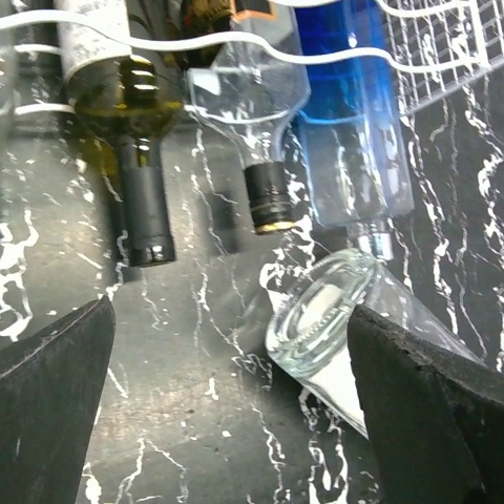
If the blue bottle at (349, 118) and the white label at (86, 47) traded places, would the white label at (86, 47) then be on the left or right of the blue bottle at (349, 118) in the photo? right
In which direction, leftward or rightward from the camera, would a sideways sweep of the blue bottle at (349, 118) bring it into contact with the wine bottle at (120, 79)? leftward
